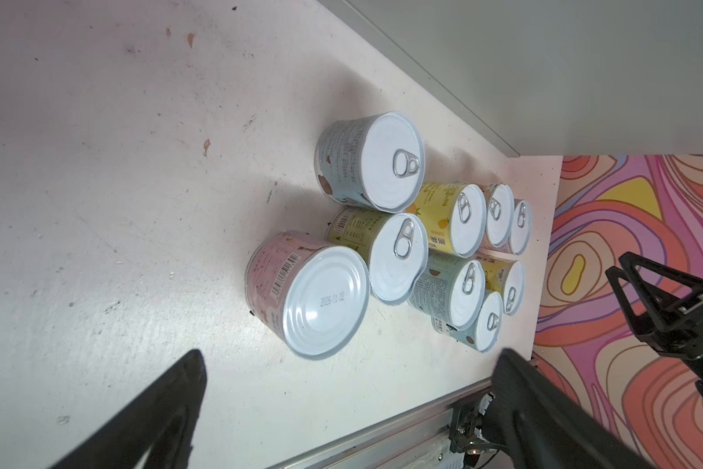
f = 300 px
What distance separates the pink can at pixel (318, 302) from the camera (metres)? 0.20 metres.
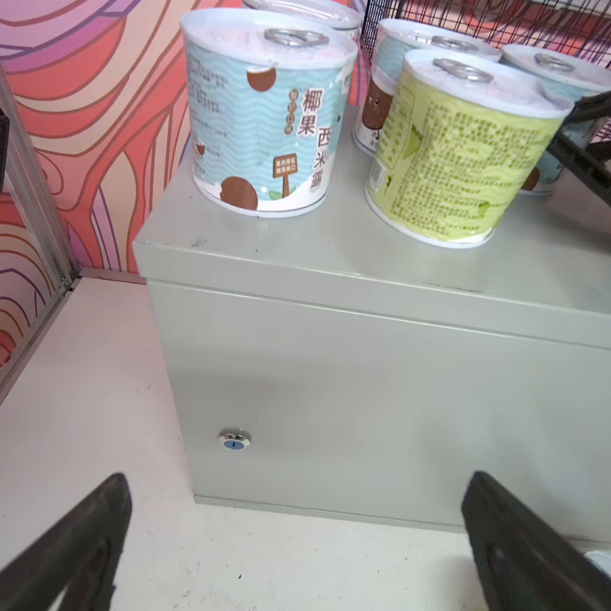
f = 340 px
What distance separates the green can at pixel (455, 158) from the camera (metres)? 0.14 metres.
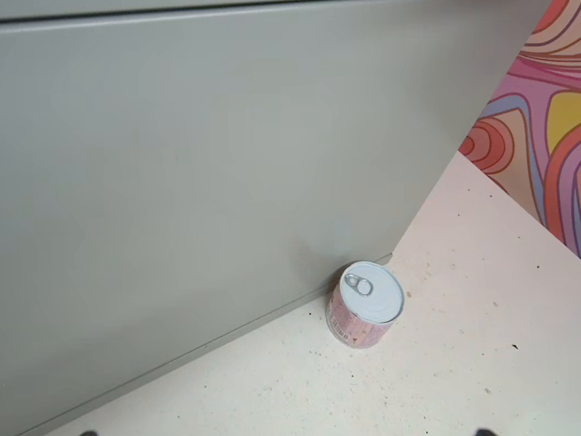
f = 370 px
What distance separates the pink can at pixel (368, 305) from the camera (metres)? 0.40 metres.
